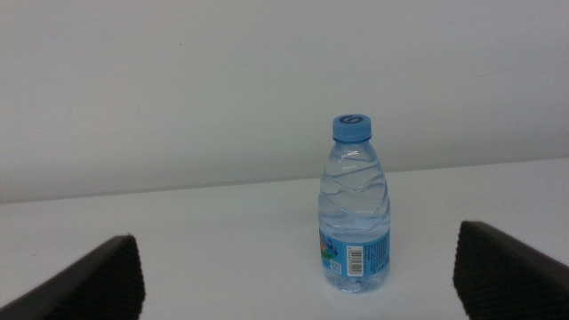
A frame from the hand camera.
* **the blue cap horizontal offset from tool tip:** right: 4.6 cm
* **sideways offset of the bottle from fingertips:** right: 5.2 cm
